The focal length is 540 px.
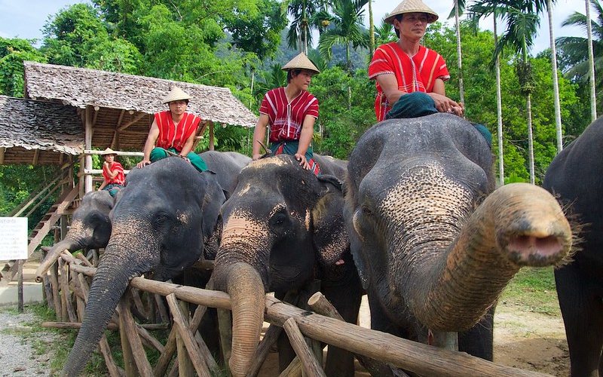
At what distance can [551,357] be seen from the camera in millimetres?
5816

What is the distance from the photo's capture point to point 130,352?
4.67 metres

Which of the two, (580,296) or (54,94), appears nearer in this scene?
(580,296)

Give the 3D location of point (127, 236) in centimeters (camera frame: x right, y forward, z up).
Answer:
(-142, 441, -39)

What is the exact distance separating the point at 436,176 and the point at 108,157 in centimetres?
893

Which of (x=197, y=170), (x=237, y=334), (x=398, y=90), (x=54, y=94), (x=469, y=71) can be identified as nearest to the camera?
(x=237, y=334)

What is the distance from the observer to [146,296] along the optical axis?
27.1 ft

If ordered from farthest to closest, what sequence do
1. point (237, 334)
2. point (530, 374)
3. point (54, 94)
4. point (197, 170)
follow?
point (54, 94) > point (197, 170) > point (237, 334) > point (530, 374)

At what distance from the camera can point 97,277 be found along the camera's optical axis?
4184 millimetres

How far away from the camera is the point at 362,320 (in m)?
8.45

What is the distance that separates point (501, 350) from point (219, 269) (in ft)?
13.4

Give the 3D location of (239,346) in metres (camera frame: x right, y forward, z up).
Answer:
(-0.32, 2.78, -0.81)

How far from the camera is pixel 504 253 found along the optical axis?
118cm

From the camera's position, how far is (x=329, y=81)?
23.5 m

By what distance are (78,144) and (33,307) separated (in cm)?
443

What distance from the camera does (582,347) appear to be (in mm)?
3691

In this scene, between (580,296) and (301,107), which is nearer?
(580,296)

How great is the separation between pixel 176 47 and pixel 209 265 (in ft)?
61.6

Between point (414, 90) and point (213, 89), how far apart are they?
13487 millimetres

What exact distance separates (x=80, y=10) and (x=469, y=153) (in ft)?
82.2

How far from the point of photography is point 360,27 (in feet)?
105

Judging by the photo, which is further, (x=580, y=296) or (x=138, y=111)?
(x=138, y=111)

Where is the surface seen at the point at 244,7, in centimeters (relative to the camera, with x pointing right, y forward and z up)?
(-262, 2498, 831)
